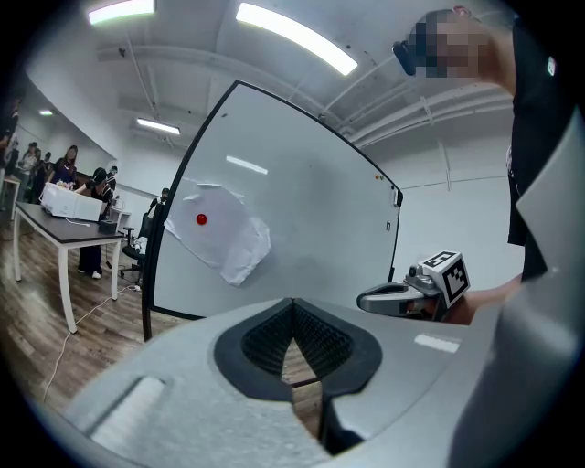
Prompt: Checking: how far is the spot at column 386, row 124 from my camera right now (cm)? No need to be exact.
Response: roughly 130 cm

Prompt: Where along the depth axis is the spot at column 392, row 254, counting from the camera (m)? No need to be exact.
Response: roughly 0.80 m

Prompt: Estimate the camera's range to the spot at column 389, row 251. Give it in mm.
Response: roughly 787 mm

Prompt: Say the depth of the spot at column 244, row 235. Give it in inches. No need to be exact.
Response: roughly 16 in

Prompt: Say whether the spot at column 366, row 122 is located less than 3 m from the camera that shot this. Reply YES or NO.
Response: YES

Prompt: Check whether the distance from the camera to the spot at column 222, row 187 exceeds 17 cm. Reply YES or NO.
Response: YES

